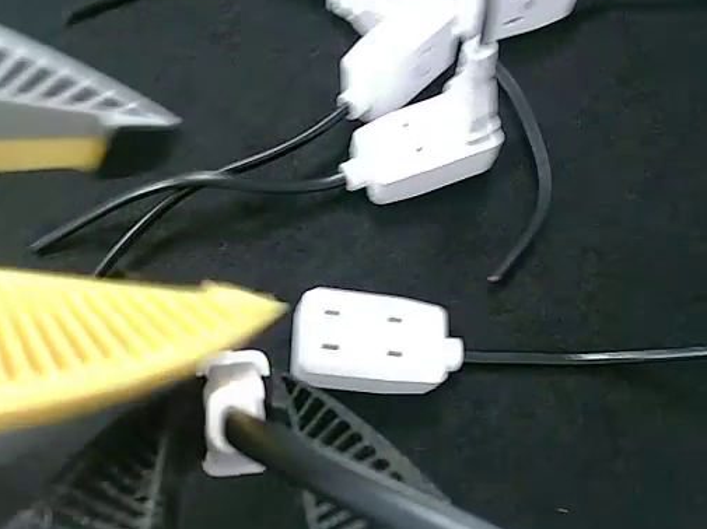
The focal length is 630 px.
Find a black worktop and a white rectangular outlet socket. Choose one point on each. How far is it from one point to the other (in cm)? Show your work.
Black worktop: at (622, 468), depth: about 20.9 cm
White rectangular outlet socket: at (377, 344), depth: about 20.9 cm
Offset in the image plane: about 8.9 cm
Depth offset = 20.9 - 20.9 = 0.0 cm
Total distance = sqrt(offset in the image plane^2 + depth offset^2) = sqrt(8.9^2 + 0.0^2) = 8.9 cm
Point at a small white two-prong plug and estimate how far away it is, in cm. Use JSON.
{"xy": [224, 395], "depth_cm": 11.6}
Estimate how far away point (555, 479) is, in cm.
20.9
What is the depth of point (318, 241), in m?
0.246
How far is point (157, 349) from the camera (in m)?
0.097
